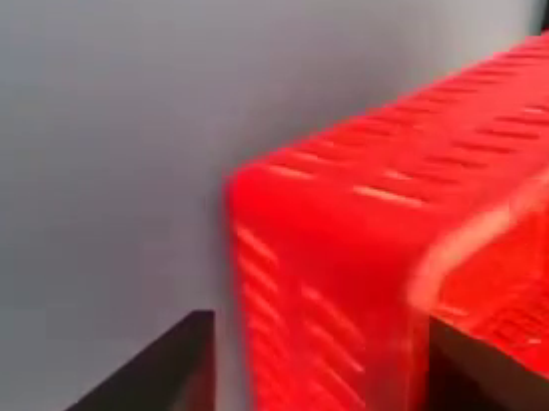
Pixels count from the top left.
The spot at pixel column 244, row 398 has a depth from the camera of 15 cm.
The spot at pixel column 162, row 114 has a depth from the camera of 11 cm.
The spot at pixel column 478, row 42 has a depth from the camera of 22 cm.
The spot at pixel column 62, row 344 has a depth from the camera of 10 cm.
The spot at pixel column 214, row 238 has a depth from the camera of 13 cm.
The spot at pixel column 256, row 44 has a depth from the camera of 12 cm.
